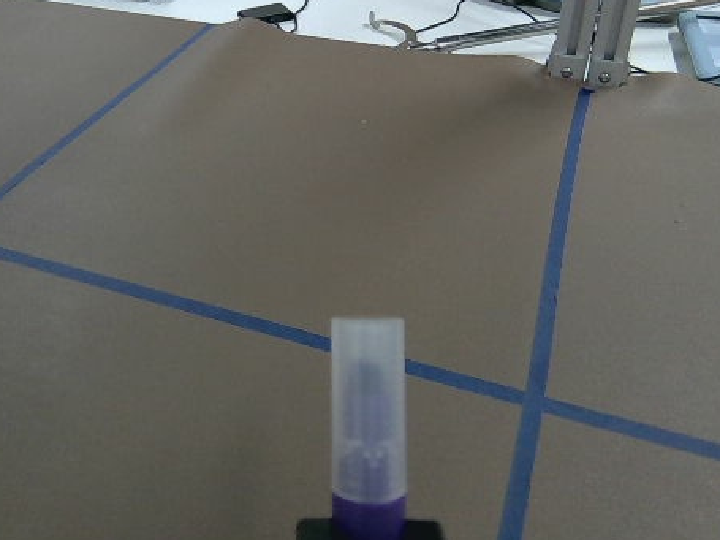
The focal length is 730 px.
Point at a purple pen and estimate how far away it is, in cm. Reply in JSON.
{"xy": [367, 344], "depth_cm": 16.9}
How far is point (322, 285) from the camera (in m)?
0.460
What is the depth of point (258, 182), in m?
0.556
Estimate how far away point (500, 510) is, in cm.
33.2
